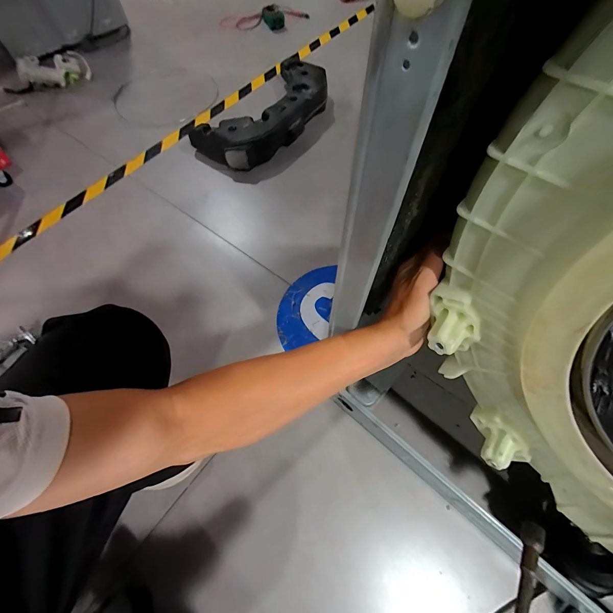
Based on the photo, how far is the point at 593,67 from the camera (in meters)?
0.13

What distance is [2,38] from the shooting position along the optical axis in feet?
3.35

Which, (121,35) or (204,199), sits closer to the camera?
(204,199)

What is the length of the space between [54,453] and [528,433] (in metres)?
0.38

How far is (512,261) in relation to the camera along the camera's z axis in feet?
0.67

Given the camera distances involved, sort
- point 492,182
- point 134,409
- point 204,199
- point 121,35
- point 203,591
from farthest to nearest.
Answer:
point 121,35 > point 204,199 > point 203,591 > point 134,409 > point 492,182

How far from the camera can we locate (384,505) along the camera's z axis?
534 mm

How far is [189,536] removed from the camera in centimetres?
50.4

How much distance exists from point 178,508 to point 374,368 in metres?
0.47

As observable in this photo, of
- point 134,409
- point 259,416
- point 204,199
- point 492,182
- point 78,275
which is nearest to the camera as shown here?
point 492,182

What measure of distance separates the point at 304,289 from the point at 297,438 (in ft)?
1.07

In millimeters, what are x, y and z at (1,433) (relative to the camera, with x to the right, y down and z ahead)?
(-177, 74, 175)

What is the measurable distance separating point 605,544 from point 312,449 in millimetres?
396

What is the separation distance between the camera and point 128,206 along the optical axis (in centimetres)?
86.0

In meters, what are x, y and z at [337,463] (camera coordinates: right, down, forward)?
(0.059, 0.295, 0.564)

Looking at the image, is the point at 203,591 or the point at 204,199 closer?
the point at 203,591

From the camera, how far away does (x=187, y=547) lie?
49.7 cm

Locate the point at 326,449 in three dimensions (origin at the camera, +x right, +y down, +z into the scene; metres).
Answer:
(0.038, 0.271, 0.571)

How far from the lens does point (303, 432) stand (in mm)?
582

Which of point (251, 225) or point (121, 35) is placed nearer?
point (251, 225)

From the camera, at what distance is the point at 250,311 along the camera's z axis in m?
0.70

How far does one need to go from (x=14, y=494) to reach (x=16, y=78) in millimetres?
1506

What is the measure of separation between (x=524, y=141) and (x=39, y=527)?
1.608ft
